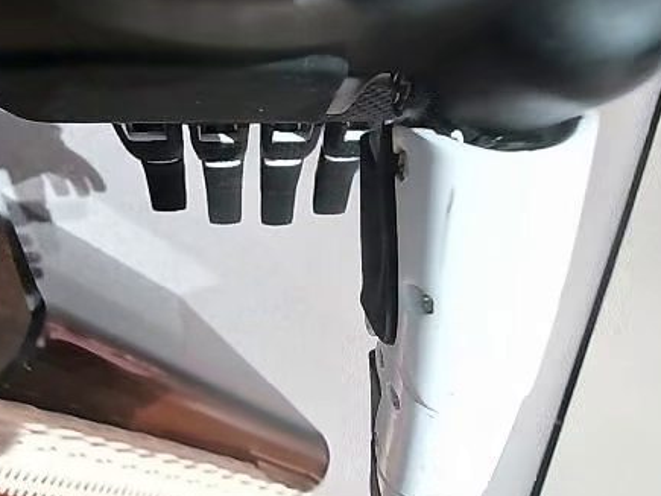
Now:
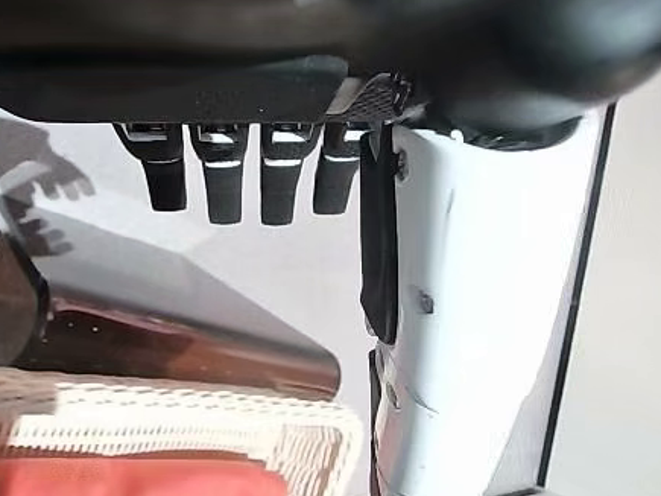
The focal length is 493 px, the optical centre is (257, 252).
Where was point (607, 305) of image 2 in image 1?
[597, 433]
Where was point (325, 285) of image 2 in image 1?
[319, 357]
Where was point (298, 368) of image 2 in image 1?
[286, 449]
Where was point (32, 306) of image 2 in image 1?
[19, 324]
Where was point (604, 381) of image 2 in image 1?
out of view
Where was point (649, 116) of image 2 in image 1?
out of view
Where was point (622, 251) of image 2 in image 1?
[619, 381]
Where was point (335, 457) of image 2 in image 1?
out of view
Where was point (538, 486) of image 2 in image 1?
out of view
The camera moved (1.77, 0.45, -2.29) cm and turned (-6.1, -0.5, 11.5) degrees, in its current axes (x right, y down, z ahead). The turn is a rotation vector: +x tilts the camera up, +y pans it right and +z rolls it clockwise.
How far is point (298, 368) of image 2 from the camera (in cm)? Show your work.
In image 1: (286, 449)
Lens distortion: small
Without the rotation = (286, 449) rotated by (6.1, 0.5, -11.5) degrees = (321, 381)
Shift in x = 321 - 298 = 23 px
Pixels from centre = 321 - 257 = 64 px
Depth = (focal length * move right - pixels from centre * move ahead) / shift = (493 * 1.77 - 64 * (-2.29)) / 23 = (872.61 - (-146.56)) / 23 = 1019.17 / 23 = 44.3 cm
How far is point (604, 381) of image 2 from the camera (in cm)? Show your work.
In image 1: out of view, so can't triangulate
Estimated depth ~ 136.5 cm
